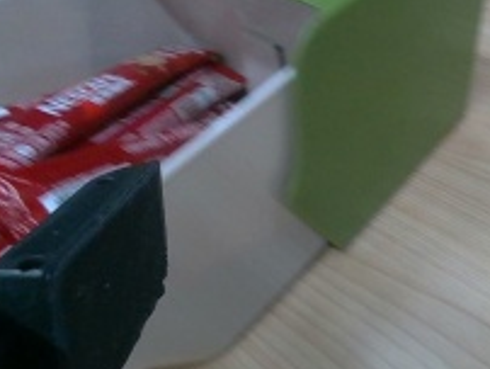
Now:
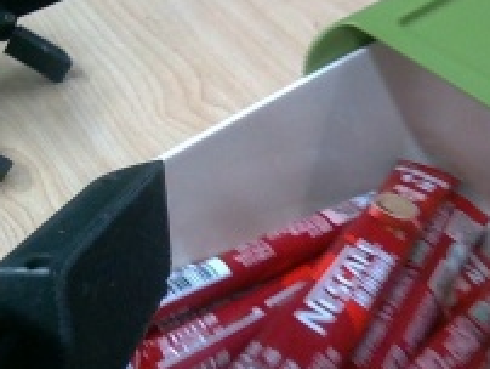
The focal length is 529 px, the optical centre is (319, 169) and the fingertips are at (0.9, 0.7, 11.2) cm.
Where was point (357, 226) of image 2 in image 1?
[106, 69]
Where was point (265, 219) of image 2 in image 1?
[44, 85]
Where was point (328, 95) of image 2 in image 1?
out of view
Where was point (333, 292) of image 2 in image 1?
[72, 96]
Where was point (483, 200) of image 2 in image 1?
[235, 62]
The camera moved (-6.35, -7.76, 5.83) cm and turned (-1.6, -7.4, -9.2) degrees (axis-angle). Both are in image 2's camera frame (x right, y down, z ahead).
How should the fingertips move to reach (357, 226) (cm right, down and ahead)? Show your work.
Same point in image 1: (106, 69)
Lens distortion: small
Without the rotation = (106, 69) rotated by (1.6, 7.4, 9.2) degrees = (199, 32)
Disparity in y = 32 - 226 = -194 px
Pixels from centre = 32 - 169 = -137 px
Depth = (focal length · move down - pixels from centre · move ahead) / disparity = (529 · (-7.76) - (-137) · 5.83) / (-194) = (-4105.04 - (-798.71)) / (-194) = -3306.33 / (-194) = 17.0 cm
Right of the camera = (x - centre x) · depth / focal length = (357 - 319) · 17.0 / 529 = 1.2 cm
Down from the camera = (y - centre y) · depth / focal length = (226 - 169) · 17.0 / 529 = 1.8 cm
Offset = (right, down, depth) - fingertips = (1.2, 1.8, 17.0) - (0.9, 0.7, 11.2) = (0.3, 1.1, 5.8) cm
Between the fingers? no
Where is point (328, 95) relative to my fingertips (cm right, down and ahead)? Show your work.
Same point in image 1: out of view, so can't triangulate
Depth by eye ≈ 18.5 cm
Right of the camera = (x - centre x) · depth / focal length = (328 - 319) · 18.5 / 529 = 0.3 cm
Down from the camera = (y - centre y) · depth / focal length = (95 - 169) · 18.5 / 529 = -2.6 cm
Offset = (right, down, depth) - fingertips = (0.3, -2.6, 18.5) - (0.9, 0.7, 11.2) = (-0.6, -3.3, 7.3) cm
Between the fingers? no
